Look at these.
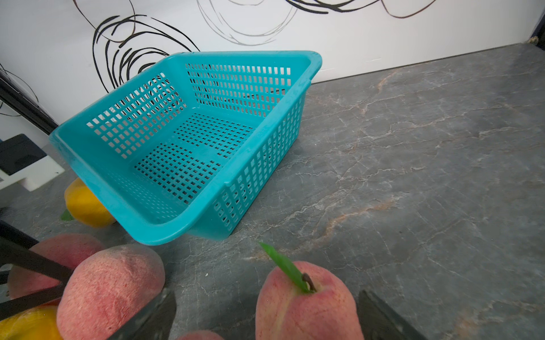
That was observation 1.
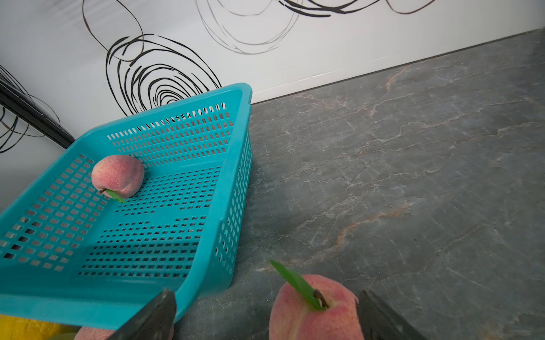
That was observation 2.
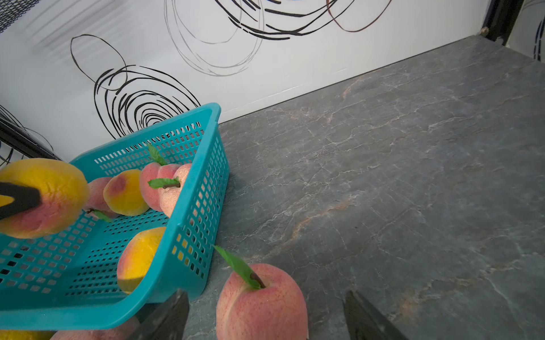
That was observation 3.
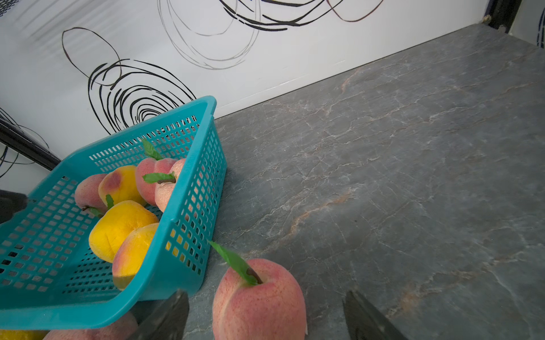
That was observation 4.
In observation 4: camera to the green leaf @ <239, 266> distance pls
14 centimetres.
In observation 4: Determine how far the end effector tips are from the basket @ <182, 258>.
12 centimetres.
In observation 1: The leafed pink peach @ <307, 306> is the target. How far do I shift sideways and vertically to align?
2 centimetres to the right, then 3 centimetres down.
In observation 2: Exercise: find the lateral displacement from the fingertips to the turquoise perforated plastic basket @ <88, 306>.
12 centimetres to the left.
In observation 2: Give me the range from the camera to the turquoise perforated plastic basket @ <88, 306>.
13 centimetres.
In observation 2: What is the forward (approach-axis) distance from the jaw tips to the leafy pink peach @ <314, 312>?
1 centimetre.
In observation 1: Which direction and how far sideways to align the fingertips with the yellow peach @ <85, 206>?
24 centimetres to the left.
